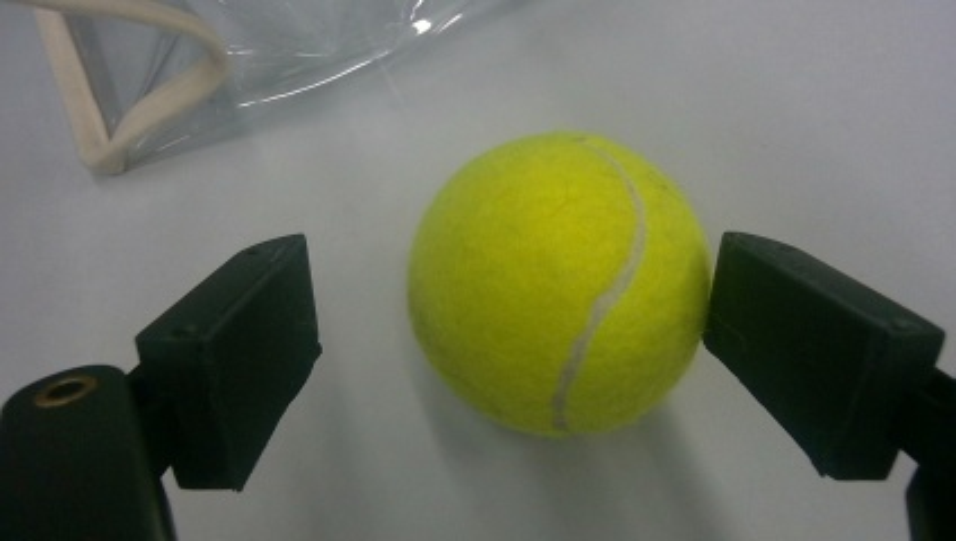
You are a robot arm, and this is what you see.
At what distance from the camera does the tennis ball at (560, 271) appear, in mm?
Maybe 87 mm.
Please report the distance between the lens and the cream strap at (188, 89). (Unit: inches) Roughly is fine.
Roughly 6 in from the viewpoint.
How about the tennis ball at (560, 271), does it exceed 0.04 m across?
yes
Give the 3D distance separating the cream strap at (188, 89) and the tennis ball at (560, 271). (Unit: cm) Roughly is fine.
About 14 cm apart.
